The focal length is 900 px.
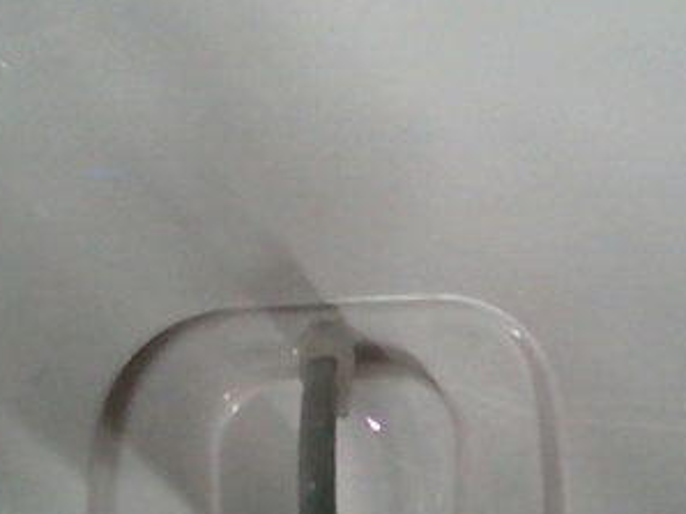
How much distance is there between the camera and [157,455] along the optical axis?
0.670 ft

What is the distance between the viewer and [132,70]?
0.187m

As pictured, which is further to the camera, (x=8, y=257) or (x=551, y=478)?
(x=551, y=478)

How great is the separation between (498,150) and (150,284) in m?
0.083

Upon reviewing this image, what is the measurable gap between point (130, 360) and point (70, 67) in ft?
0.211

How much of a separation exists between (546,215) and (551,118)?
0.072 ft

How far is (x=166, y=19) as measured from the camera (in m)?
0.185

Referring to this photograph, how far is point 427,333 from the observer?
0.212m

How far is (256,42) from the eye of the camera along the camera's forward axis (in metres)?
0.189

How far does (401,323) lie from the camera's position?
211mm

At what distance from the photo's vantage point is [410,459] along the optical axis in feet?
0.685

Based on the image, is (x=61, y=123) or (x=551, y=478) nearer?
(x=61, y=123)

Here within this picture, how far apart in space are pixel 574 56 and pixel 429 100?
0.033 metres

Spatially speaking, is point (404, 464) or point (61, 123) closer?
point (61, 123)

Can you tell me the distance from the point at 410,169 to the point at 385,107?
0.015 m

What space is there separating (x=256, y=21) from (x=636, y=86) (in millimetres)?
84

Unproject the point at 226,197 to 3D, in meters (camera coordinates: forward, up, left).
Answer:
(0.199, 0.013, 0.025)

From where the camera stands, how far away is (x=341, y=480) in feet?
0.666

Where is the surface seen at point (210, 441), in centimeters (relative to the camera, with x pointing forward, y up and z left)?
(20.4, -4.3, 3.0)

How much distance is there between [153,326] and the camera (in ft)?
0.663

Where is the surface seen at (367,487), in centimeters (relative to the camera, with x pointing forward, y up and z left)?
(20.5, -5.4, -0.6)
